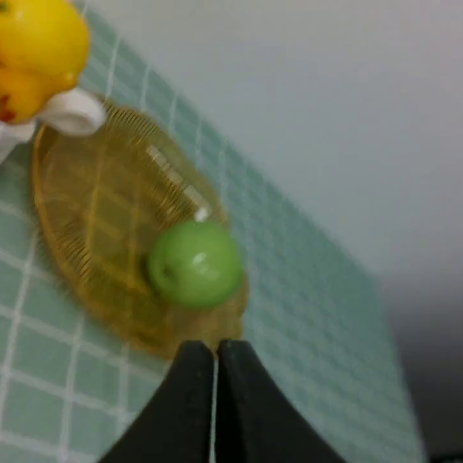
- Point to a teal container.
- No teal container in view.
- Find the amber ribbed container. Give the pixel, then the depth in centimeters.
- (94, 213), 40.7 cm
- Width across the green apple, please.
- 6.7 cm.
